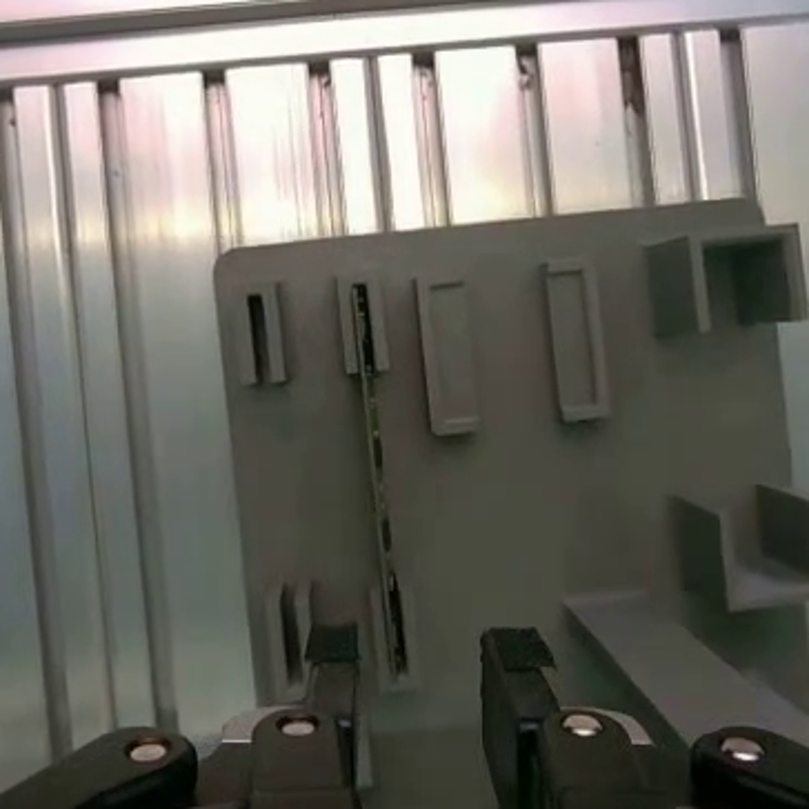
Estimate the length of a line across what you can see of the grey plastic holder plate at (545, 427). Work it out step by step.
True size ≈ 20.3 cm
Edges: (243, 540), (787, 486)
Apparent size = sqrt((787 - 243)^2 + (540 - 486)^2) = 547 px
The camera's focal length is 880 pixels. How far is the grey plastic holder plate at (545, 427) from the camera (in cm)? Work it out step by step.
Distance from the camera = focal length * true size / apparent size = 880 * 20.3 / 547 = 32.7 cm
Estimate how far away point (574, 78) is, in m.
0.336
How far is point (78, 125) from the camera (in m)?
0.331
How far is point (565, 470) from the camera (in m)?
0.325
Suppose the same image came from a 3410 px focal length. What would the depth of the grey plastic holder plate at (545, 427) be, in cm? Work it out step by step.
Distance from the camera = focal length * true size / apparent size = 3410 * 20.3 / 547 = 126.6 cm
